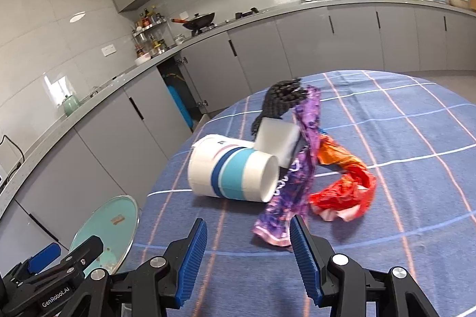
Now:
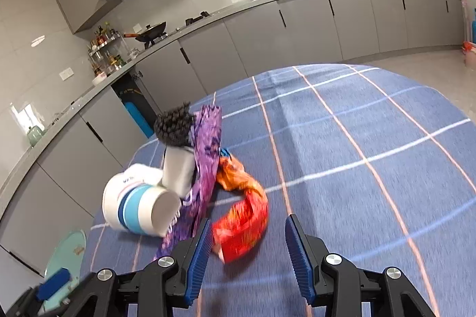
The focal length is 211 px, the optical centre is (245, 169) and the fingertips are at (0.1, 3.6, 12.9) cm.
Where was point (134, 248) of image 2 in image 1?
[217, 215]
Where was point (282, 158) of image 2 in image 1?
[370, 144]
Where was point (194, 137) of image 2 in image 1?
[296, 112]
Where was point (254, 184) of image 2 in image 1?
[357, 160]
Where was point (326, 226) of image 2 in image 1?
[416, 200]
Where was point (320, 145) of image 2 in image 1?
[399, 138]
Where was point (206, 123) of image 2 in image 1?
[310, 101]
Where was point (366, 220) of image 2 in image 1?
[443, 197]
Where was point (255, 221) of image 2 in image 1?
[368, 190]
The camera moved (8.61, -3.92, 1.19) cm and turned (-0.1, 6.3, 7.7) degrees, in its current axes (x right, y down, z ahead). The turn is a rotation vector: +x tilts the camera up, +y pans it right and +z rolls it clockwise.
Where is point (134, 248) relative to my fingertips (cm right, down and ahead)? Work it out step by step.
Same point in image 1: (217, 215)
Lens distortion: too large to triangulate
Estimated depth ~ 22.1 cm
Right of the camera ~ -13.8 cm
Down from the camera ~ 9.8 cm
Offset = (right, down, depth) - fingertips = (-13.8, 9.8, 22.1) - (0.1, 3.6, 12.9) = (-13.9, 6.2, 9.2) cm
Between the fingers? no
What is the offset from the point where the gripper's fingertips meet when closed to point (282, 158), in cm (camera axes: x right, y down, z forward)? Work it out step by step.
Same point in image 1: (370, 144)
Lens distortion: too large to triangulate
Estimated depth ~ 24.1 cm
Right of the camera = (x - centre x) * depth / focal length = (282 - 245) * 24.1 / 211 = 4.2 cm
Down from the camera = (y - centre y) * depth / focal length = (158 - 169) * 24.1 / 211 = -1.3 cm
Offset = (right, down, depth) - fingertips = (4.2, -1.3, 24.1) - (0.1, 3.6, 12.9) = (4.1, -4.9, 11.2) cm
Between the fingers? no
